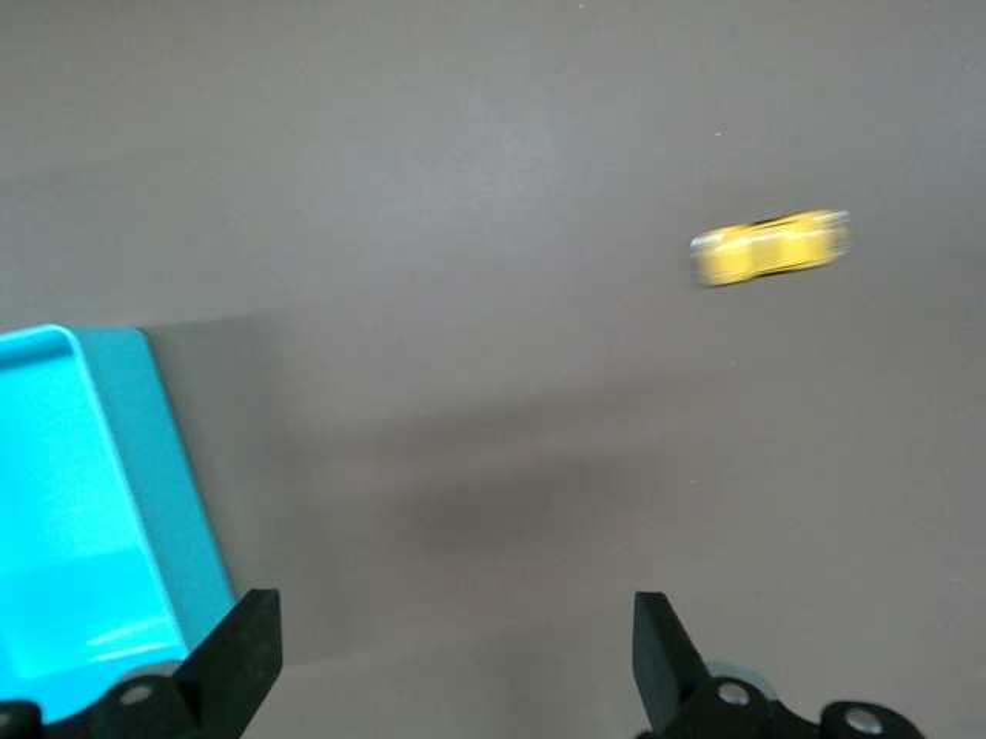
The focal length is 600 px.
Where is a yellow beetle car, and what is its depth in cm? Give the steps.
Position in the image: (731, 254)
Edges: (695, 262), (847, 231)
Span in the image = sqrt((847 - 695)^2 + (262 - 231)^2) = 155 px
Real span ≈ 13.4 cm
Depth = focal length * real span / span in the image = 600 * 13.4 / 155 = 51.9 cm
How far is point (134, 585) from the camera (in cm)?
56.2
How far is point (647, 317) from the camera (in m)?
0.521
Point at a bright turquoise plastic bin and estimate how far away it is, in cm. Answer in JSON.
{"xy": [114, 585], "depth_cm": 56.2}
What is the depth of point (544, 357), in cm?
52.6
